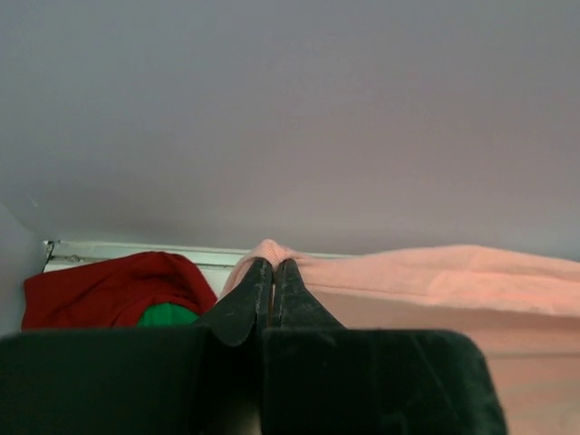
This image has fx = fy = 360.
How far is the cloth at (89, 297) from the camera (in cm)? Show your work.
Real size: about 25.4 cm
Opposite edges: (25, 309), (203, 277)
Apparent size = sqrt((203 - 25)^2 + (309 - 277)^2) = 181 px
Distance from the camera = focal length * real size / apparent size = 360 * 25.4 / 181 = 50.5 cm
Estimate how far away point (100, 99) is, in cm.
33.1
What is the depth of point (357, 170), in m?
0.424
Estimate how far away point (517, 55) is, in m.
0.292
